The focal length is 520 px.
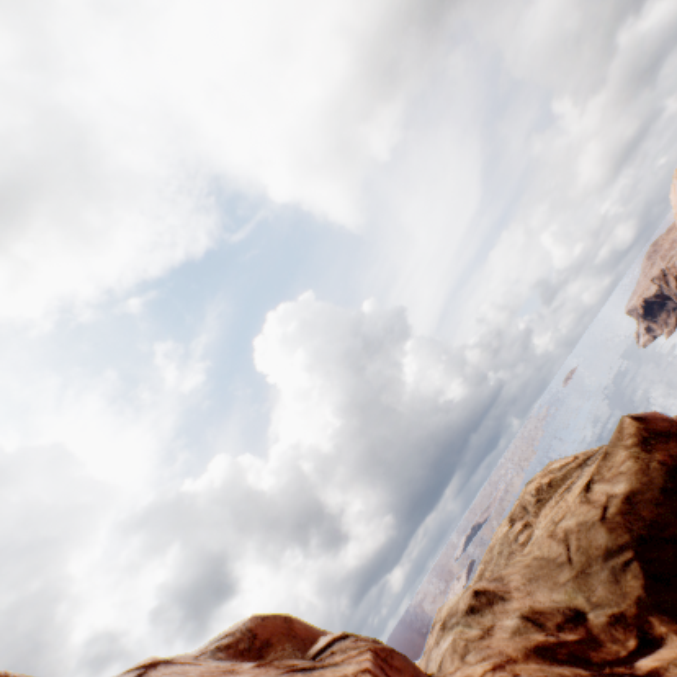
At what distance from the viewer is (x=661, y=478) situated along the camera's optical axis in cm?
832

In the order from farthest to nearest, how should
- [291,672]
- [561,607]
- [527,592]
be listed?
[527,592], [561,607], [291,672]

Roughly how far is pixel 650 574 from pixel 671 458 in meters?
2.24

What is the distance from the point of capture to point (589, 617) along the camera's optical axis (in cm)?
759

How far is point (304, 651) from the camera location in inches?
330

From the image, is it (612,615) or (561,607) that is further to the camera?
(561,607)

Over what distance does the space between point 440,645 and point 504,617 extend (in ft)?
5.00

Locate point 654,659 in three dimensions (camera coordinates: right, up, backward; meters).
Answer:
(4.16, -4.23, -6.01)

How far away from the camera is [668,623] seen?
21.5 ft

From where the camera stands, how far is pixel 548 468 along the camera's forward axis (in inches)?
560

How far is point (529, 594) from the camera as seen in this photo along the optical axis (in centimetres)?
935

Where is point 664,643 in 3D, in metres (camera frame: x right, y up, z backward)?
(4.49, -4.20, -6.29)

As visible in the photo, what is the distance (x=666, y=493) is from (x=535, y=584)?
122 inches

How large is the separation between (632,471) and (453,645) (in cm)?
452

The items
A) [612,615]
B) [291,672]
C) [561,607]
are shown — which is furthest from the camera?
[561,607]

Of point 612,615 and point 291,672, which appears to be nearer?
point 291,672

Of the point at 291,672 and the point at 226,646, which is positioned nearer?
the point at 291,672

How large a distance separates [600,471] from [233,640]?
7564mm

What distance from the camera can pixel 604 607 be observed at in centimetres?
768

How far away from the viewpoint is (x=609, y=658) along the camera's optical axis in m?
6.55

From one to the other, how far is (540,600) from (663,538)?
8.70 feet

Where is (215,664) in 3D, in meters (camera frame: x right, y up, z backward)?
(-1.74, -4.77, -7.47)

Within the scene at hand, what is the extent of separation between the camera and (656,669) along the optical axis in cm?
575
